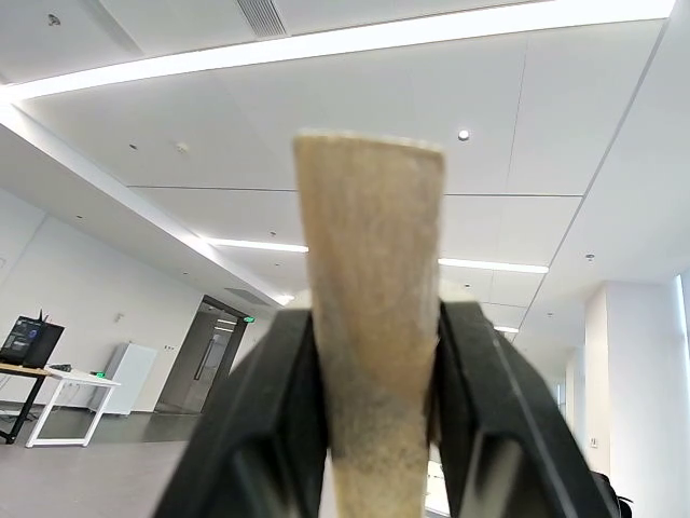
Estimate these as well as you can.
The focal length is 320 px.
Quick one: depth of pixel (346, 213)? 6.0 centimetres, roughly.
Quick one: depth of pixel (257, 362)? 6.1 centimetres, roughly.
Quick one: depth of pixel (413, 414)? 7.1 centimetres, roughly.
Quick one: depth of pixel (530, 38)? 137.0 centimetres, roughly.
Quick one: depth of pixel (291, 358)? 6.1 centimetres, roughly.
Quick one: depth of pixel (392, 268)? 6.2 centimetres, roughly.
